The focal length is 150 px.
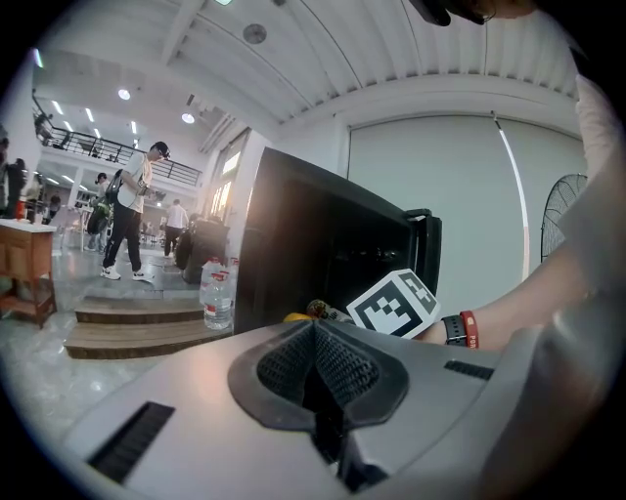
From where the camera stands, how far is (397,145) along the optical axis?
4.556 ft

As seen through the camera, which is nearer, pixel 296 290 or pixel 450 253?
pixel 296 290

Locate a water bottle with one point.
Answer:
(217, 293)

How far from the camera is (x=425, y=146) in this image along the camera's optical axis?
1204 millimetres

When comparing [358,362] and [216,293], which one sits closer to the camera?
[358,362]

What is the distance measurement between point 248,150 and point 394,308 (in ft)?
12.65

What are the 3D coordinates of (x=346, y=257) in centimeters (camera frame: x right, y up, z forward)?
(11.6, -3.5, 49.9)

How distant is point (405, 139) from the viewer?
1.34m

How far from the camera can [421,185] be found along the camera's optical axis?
4.009ft

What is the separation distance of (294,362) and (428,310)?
12.6 cm

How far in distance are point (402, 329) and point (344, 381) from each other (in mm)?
78

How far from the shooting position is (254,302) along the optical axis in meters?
0.18

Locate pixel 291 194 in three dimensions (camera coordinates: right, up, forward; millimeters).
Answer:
(-34, 86, 235)

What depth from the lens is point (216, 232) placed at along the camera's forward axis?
1.93m

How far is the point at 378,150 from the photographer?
151.2 centimetres

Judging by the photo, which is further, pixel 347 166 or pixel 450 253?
pixel 347 166

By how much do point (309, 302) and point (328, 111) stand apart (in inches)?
96.48

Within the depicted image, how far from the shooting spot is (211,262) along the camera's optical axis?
1.52 meters
